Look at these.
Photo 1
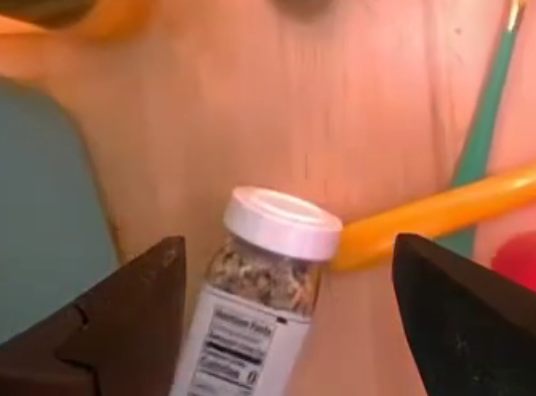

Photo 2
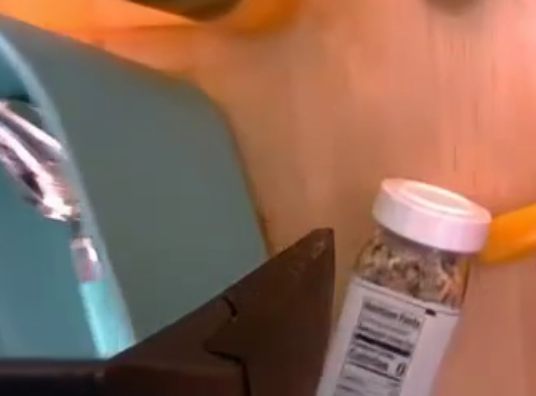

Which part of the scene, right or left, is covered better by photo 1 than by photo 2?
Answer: Right
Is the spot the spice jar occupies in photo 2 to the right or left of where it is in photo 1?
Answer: Right
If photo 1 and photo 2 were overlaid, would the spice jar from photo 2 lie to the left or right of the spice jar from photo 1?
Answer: Right
